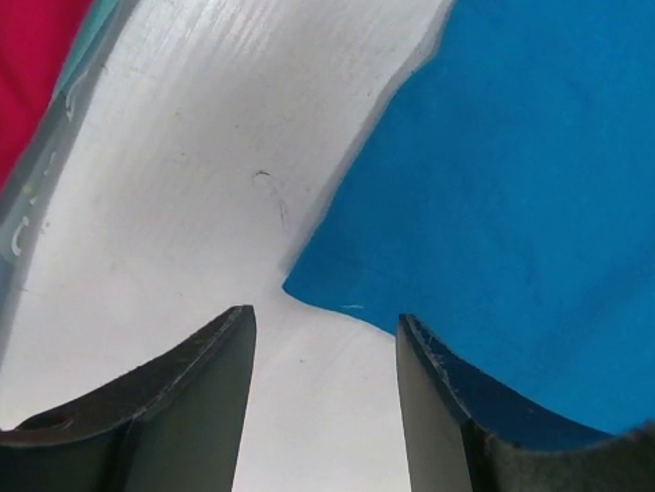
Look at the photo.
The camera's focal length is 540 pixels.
1. How far into the scene is the point at (398, 80), counting from the camera? Answer in inches.
6.3
2. How far into the scene is the point at (288, 41), counting from the camera? Answer in inches.
6.1
3. How far into the scene is the point at (402, 65), counting from the camera? Answer in inches.
6.3
4. How far into the scene is the point at (524, 421), counting from the camera? Answer in inches.
3.0
5. How far into the scene is the point at (100, 74), counting from the camera? Answer in inches.
6.3
6. How far into the scene is the point at (63, 203), counting from the camera? Answer in inches.
6.9
7. How far is the point at (224, 30) from where the picture was taken? Answer in inches.
6.1
